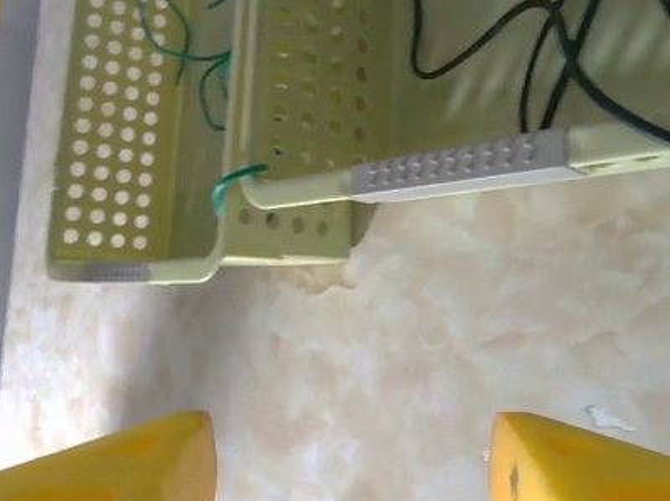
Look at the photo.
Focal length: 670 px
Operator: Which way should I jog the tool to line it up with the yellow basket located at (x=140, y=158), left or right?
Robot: left
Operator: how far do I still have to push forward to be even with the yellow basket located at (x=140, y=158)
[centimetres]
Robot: 35.6
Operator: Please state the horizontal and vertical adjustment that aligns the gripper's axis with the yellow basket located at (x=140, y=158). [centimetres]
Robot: left by 14.4, then down by 10.4
